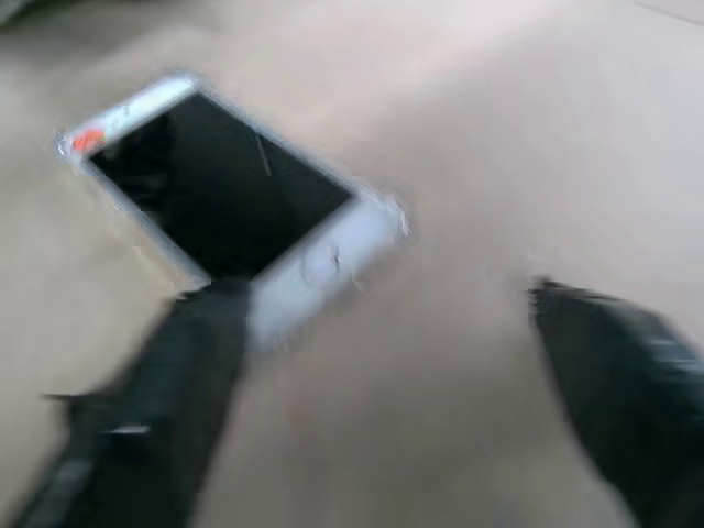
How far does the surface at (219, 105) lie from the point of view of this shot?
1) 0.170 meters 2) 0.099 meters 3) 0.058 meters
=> 1
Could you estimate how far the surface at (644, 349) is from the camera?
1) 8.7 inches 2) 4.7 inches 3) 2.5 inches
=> 3
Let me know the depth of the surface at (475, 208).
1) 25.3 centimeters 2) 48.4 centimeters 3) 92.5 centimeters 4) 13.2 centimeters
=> 4
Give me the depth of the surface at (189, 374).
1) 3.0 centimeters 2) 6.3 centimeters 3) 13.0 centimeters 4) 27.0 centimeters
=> 2
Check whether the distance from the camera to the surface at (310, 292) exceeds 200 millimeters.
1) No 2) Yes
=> 1
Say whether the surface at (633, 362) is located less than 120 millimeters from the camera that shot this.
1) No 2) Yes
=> 2
